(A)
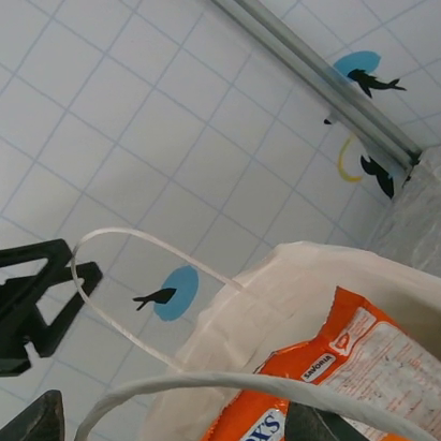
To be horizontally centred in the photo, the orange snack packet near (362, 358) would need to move left.
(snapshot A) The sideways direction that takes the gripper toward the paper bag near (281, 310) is right.
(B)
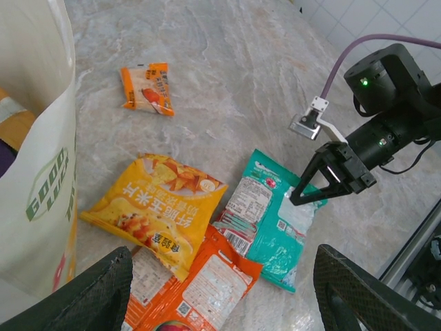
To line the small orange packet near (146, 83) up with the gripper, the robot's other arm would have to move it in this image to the right.
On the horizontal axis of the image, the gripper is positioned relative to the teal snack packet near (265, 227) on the left.
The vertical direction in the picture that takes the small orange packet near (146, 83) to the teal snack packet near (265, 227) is down.
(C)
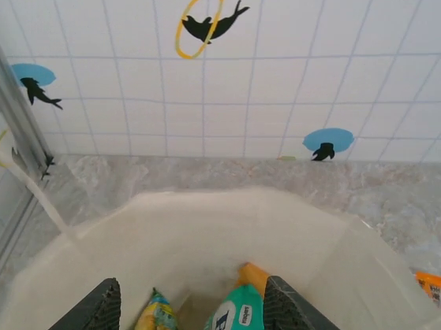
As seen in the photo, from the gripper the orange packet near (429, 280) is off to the right.
